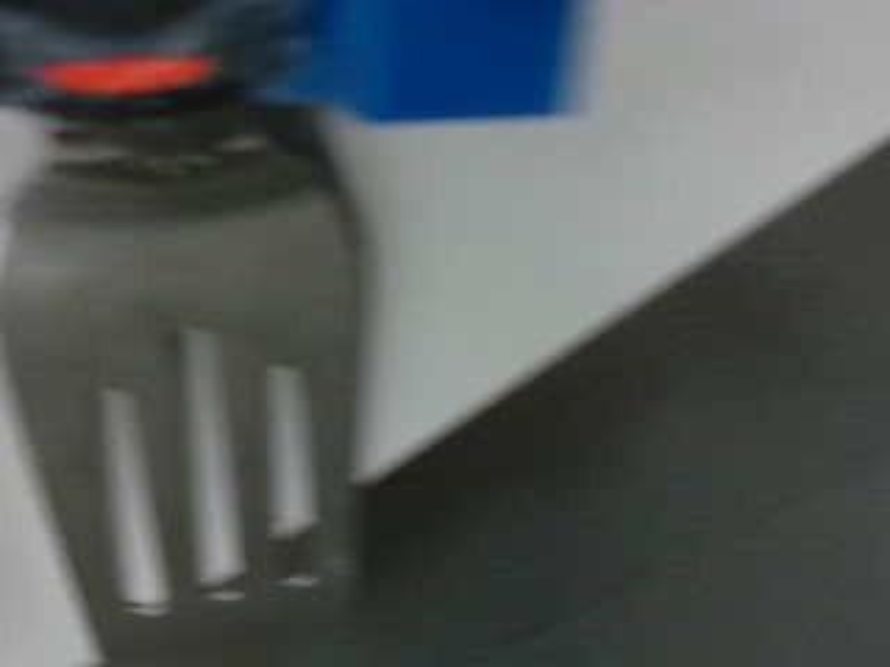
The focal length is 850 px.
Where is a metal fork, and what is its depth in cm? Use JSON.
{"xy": [162, 229], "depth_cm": 9.4}
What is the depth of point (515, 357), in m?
0.126
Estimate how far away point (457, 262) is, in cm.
11.3
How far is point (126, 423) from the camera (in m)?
0.111
